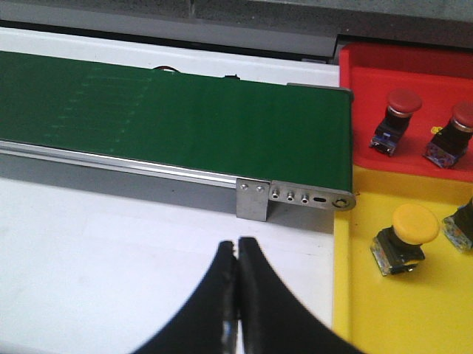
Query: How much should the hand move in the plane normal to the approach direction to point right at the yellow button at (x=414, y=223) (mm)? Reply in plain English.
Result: The gripper should go 146 mm to the right and 79 mm down.
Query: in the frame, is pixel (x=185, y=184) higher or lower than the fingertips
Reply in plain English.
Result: Pixel (x=185, y=184) is higher in the frame.
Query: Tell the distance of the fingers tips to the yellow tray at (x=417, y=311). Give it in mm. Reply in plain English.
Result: Around 288 mm to the yellow tray.
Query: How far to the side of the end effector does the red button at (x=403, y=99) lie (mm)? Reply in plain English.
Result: About 181 mm to the right, I think.
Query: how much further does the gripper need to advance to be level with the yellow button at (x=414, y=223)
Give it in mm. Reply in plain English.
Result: 173 mm.
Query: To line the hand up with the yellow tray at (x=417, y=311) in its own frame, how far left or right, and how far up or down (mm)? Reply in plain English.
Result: The in-plane displacement from the gripper axis to the yellow tray at (x=417, y=311) amounts to 162 mm to the right and 167 mm down.
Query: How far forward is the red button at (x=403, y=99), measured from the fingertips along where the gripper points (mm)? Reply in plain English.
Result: Looks like 309 mm.
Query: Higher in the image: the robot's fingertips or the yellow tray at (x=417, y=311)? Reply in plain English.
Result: In the image, the robot's fingertips appear higher than the yellow tray at (x=417, y=311).
